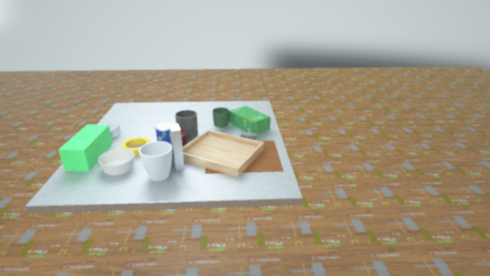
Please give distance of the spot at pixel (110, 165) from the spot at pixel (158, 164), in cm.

approx. 17.4 centimeters

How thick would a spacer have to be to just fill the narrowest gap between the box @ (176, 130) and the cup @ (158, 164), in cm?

approx. 0.8 centimeters

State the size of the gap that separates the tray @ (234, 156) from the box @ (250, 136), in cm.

approx. 2.6 centimeters

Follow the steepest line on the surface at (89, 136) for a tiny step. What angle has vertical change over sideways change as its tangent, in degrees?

approx. 0 degrees

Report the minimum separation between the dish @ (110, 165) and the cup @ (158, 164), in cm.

approx. 5.8 centimeters

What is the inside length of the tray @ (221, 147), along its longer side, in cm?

approx. 23.3 centimeters

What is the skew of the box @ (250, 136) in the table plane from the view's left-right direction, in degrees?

approx. 12 degrees

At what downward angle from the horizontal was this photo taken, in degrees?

approx. 27 degrees

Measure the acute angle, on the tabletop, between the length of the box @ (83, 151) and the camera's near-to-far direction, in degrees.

approx. 2 degrees

